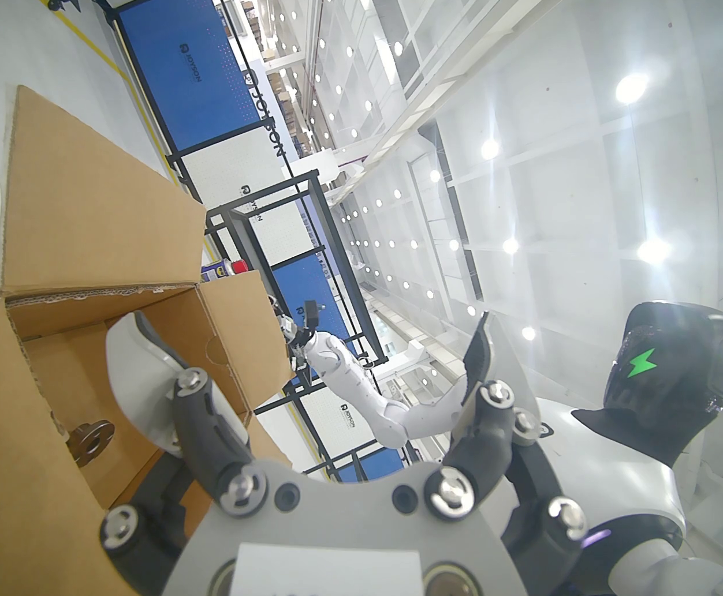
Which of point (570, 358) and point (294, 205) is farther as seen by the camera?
point (570, 358)

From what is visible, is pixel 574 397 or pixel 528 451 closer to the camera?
pixel 528 451

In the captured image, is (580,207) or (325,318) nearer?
(325,318)

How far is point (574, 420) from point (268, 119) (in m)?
3.251

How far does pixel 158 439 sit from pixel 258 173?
10.334 ft

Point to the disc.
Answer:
(92, 439)

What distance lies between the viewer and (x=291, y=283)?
3.103 meters

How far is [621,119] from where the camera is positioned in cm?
330.2

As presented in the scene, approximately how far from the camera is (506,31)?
3.814 meters

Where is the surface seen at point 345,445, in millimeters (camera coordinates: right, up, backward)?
(-193, -1808, -3329)

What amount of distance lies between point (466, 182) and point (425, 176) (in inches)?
49.64

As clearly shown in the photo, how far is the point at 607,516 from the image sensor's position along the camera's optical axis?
0.324 metres

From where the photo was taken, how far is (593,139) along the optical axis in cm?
374.3

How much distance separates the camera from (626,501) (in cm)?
33.1

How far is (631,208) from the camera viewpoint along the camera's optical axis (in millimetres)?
3707

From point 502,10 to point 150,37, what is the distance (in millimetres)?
4103

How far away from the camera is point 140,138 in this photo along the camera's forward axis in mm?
2121

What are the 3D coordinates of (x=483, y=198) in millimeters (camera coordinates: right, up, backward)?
(2529, 2079, -5849)
